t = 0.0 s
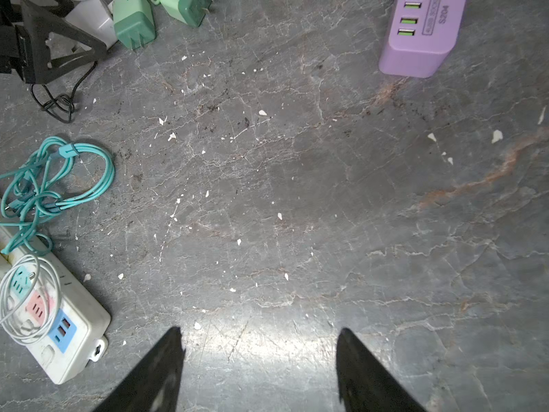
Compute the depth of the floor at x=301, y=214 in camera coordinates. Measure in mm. 232
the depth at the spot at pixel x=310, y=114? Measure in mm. 237
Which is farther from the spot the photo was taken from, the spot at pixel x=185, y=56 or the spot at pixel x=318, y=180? spot at pixel x=185, y=56
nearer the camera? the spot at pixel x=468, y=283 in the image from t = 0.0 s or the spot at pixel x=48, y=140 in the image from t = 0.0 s spot at pixel x=468, y=283 in the image from t = 0.0 s
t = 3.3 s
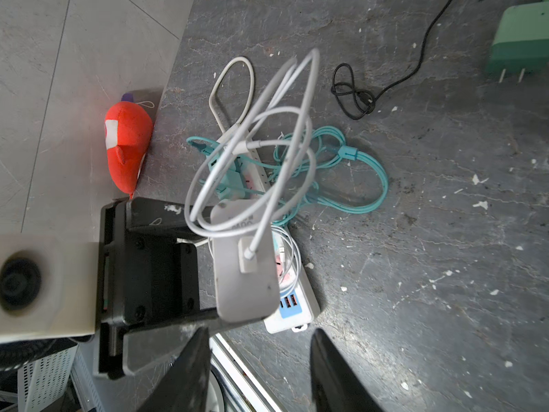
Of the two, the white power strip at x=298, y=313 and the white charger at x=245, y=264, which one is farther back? white power strip
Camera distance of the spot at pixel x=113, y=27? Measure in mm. 472
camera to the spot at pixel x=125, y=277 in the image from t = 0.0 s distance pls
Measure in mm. 266
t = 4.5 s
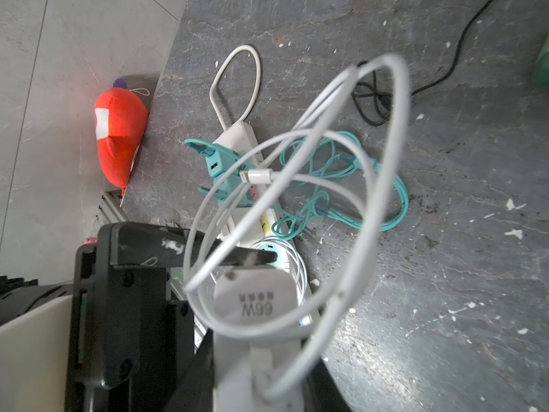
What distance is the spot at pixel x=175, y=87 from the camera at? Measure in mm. 459
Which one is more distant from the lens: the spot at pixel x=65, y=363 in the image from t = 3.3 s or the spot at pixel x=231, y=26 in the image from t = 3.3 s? spot at pixel x=65, y=363 in the image from t = 3.3 s
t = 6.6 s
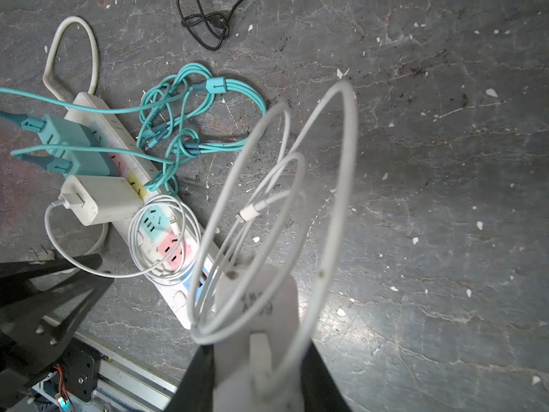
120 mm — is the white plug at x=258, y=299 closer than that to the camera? Yes
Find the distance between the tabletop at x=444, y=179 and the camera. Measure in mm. 216
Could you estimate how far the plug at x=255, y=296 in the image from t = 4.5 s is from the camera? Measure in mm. 77
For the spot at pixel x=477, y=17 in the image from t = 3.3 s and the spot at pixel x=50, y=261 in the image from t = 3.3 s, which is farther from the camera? spot at pixel x=477, y=17 in the image from t = 3.3 s
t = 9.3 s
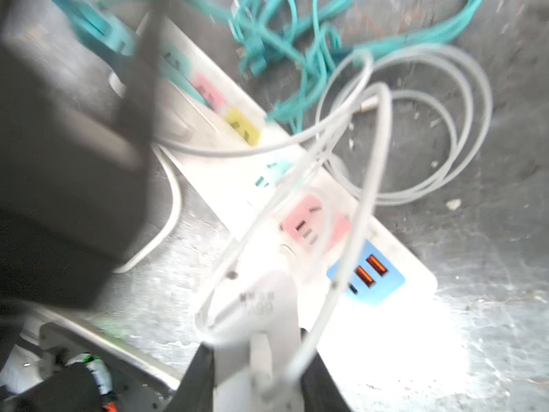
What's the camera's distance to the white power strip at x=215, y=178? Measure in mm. 168
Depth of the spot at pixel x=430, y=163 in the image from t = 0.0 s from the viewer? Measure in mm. 214
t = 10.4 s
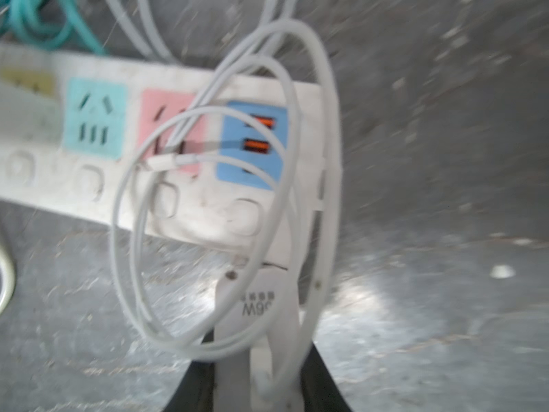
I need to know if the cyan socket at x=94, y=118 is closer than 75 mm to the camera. No
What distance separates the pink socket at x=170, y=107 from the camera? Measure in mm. 117
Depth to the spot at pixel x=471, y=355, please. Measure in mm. 132
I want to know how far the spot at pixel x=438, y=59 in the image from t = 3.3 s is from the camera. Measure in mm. 268
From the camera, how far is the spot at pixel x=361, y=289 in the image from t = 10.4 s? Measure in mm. 135
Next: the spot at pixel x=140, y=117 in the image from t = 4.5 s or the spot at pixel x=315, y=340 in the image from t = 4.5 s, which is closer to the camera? spot at pixel x=315, y=340 in the image from t = 4.5 s
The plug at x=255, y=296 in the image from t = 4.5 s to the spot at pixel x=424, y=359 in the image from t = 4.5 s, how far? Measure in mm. 268
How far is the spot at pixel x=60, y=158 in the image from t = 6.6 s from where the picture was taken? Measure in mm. 228
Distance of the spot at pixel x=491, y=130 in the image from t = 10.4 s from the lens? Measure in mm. 122
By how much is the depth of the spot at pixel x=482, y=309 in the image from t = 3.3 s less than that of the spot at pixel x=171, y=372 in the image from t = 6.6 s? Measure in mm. 52
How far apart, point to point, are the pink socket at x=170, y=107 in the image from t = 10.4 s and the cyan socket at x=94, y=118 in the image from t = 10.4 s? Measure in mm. 46
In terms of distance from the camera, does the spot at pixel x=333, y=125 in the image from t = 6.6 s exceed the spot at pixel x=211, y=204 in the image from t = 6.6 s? No
